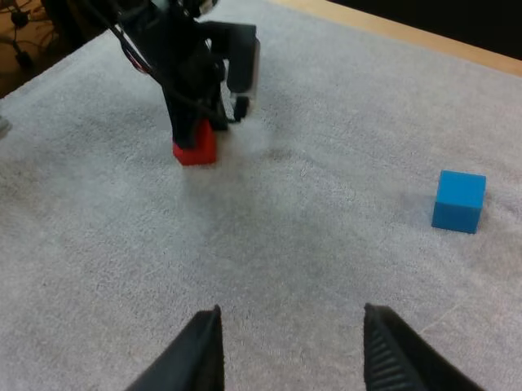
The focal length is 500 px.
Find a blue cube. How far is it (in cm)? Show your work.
Position in the image: (459, 203)
Edge pixels: (454, 230), (464, 173)
Size in the image = √((464 - 454)² + (230 - 173)²) = 58 px
True size ≈ 5.4 cm
Distance from the camera = focal length · true size / size in the image = 500 · 5.4 / 58 = 46.6 cm
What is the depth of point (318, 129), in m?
0.583
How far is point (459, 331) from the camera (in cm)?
41.2
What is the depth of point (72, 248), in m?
0.530
